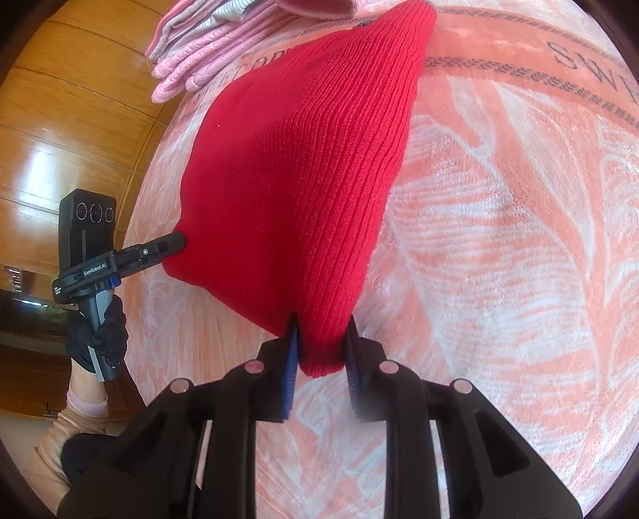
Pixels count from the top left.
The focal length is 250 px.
1. Estimate how far the spot at <372, 235> lies from the sweater at <303, 180> in the physical scene. (Unit: mm) No need to be exact. Digits only.
43
2. I need the actual distance from the spot at <418, 319> to the spot at <311, 310>, not the on-screen one. (Unit: mm) No need to be exact. Digits only.
54
3. I need to know if the spot at <342, 179> is closer than 200mm to the camera. Yes or no?
yes
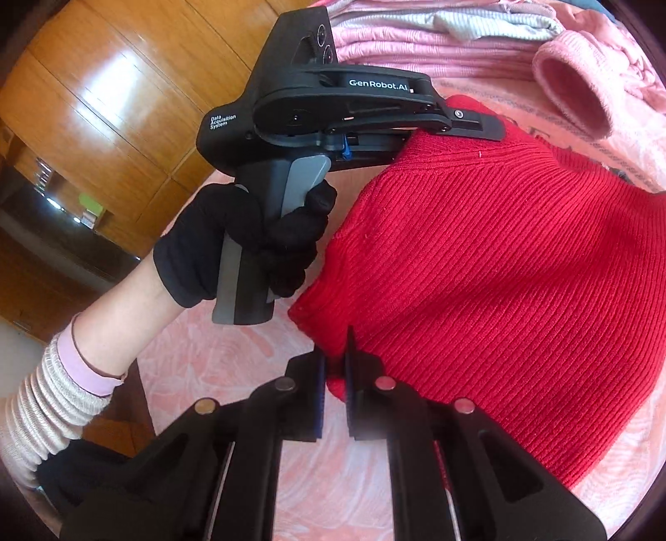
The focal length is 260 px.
4. Estimate how far the spot at <264, 372> lies from the spot at <248, 381> in the physical scene. (Unit: mm) No need to be exact. Digits only.
22
5. I need the actual distance from the spot at <246, 231> to the spot at <525, 378>, not the on-screen one. (Unit: mm) No need to be exact. Digits only.
156
6. I need to know if the spot at <525, 378> is closer than 40mm to the camera. Yes or no?
no
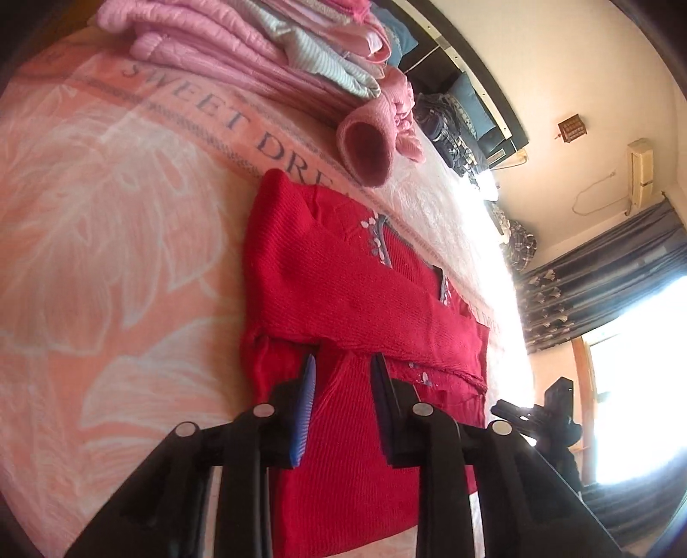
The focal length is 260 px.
7. Estimate how far the spot at <490, 436> lies from the folded red knitted sweater at <357, 308> in the physical scene. (Unit: mm) No need to be exact. Digits only.
197
8. I need the actual distance from the spot at <301, 126> to the spot at <557, 200>, not the on-screen one. (Unit: mm) No need to be exact. Digits only.
2631
9. I need to know if the folded red knitted sweater at <357, 308> is closer than 590mm to the camera. Yes or no?
yes
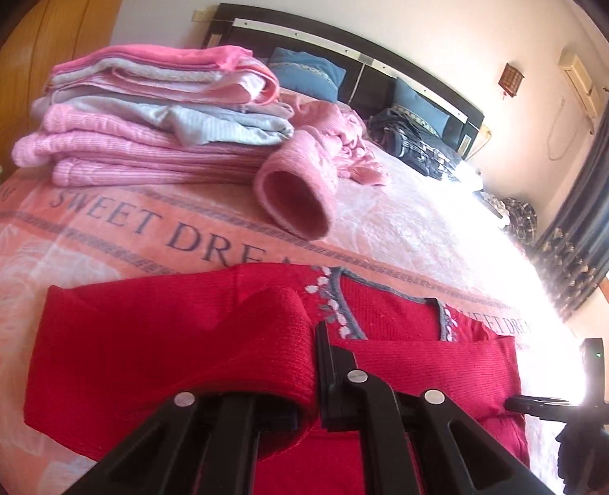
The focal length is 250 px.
10. Estimate how far the red sleeve cuff at <279, 346> lies from the spot at <447, 150> in the physical scene. (Unit: mm) No need to be exact. Digits only.
1446
11. I need the actual distance from the spot at <325, 463> to the spot at <307, 96>, not the on-screen one. (Unit: mm) No need to be exact. Digits only.
1234
12. I need to know if the spot at <307, 96> is closer than 1400mm to the camera. Yes or no?
yes
